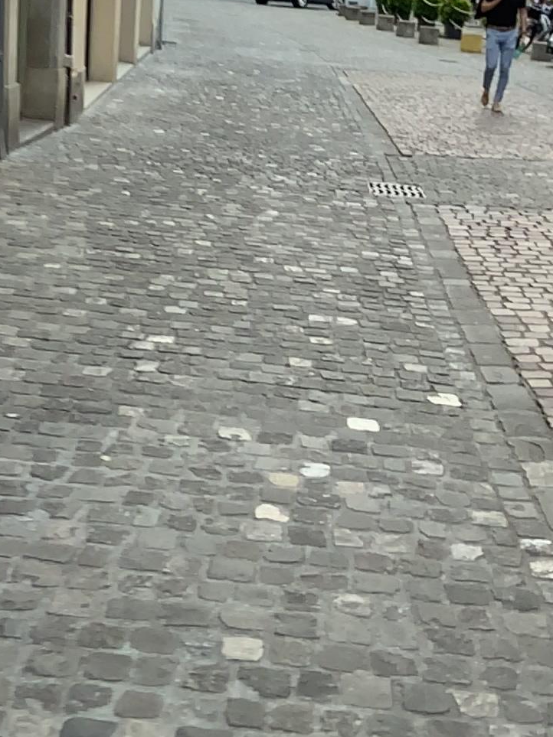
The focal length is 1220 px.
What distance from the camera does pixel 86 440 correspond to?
342 centimetres

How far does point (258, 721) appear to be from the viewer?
7.46 feet

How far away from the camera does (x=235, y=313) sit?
4.70 metres

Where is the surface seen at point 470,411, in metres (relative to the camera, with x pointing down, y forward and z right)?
(0.14, 3.92, 0.62)

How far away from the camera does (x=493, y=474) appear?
3.45 m

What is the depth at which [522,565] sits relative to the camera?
2.94 m

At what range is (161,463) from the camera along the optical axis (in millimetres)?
3322

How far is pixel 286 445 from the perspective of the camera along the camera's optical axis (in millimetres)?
3512

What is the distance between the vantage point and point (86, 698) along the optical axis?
228 centimetres

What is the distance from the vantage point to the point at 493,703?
2392mm
